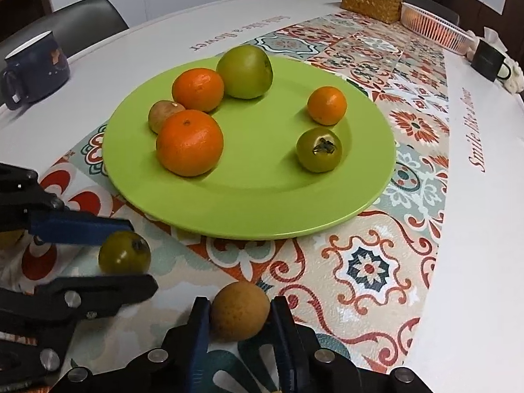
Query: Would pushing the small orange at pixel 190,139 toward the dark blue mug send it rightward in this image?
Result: no
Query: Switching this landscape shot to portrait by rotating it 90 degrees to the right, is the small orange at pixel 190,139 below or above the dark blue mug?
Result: below
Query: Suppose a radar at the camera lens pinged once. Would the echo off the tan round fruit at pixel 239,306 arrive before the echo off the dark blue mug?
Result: yes
